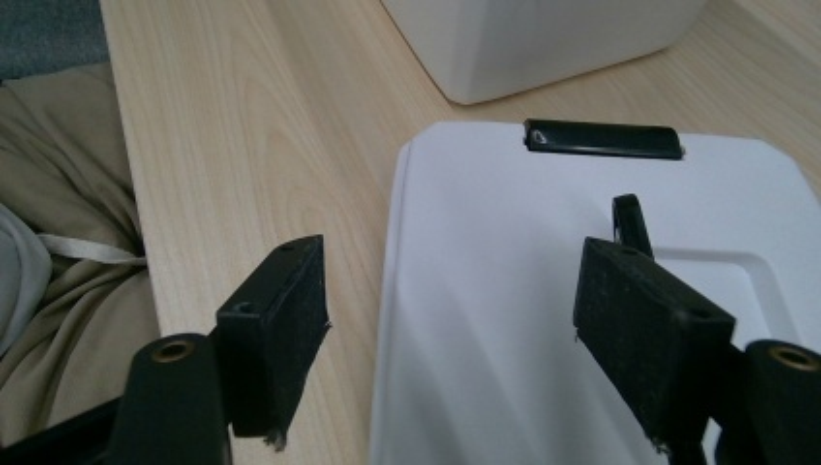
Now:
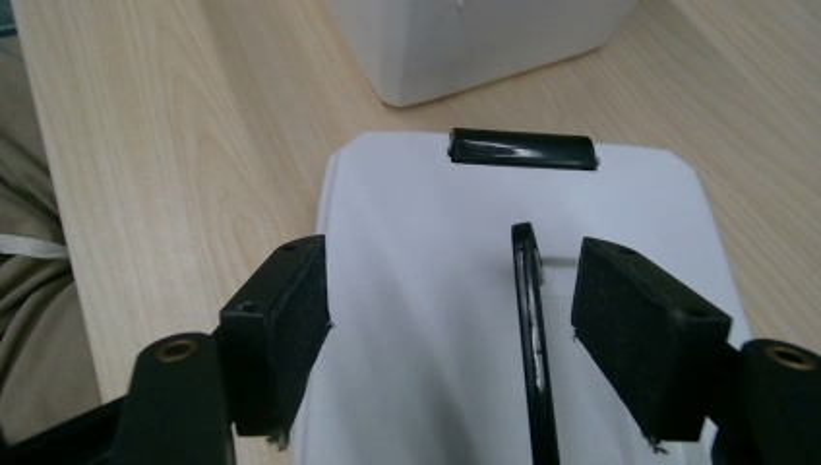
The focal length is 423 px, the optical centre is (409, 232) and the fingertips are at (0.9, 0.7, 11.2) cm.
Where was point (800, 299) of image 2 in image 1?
out of view
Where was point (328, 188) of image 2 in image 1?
[399, 178]
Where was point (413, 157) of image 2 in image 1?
[486, 146]
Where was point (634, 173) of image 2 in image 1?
[725, 163]
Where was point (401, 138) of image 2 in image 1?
[475, 127]
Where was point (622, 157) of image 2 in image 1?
[711, 147]
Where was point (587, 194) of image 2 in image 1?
[674, 184]
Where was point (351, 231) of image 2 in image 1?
[420, 220]
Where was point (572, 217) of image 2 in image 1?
[658, 207]
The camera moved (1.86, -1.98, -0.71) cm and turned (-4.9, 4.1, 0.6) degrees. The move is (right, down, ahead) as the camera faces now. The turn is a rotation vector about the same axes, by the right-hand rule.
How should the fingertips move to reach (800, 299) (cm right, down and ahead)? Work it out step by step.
In image 1: out of view, so can't triangulate
Depth by eye ~ 21.1 cm
Right of the camera ~ 19.7 cm
Down from the camera ~ 3.4 cm
Offset = (right, down, depth) - fingertips = (19.7, 3.4, 21.1) - (0.9, 0.7, 11.2) = (18.8, 2.7, 9.9) cm
Would closing now pinch that exact spot? no
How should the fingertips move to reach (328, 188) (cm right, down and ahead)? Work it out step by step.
In image 1: (399, 178)
Lens distortion: small
Without the rotation = (399, 178) rotated by (4.9, -4.1, -0.6) degrees = (367, 141)
Shift in y = 141 - 188 = -47 px
Pixels from centre = 141 - 232 = -91 px
Depth = (focal length * move down - pixels from centre * move ahead) / shift = (423 * (-1.98) - (-91) * (-0.71)) / (-47) = (-837.54 - 64.61) / (-47) = -902.15 / (-47) = 19.2 cm
Right of the camera = (x - centre x) * depth / focal length = (328 - 409) * 19.2 / 423 = -3.7 cm
Down from the camera = (y - centre y) * depth / focal length = (188 - 232) * 19.2 / 423 = -2.0 cm
Offset = (right, down, depth) - fingertips = (-3.7, -2.0, 19.2) - (0.9, 0.7, 11.2) = (-4.6, -2.7, 8.0) cm
Would closing now pinch that exact spot? no
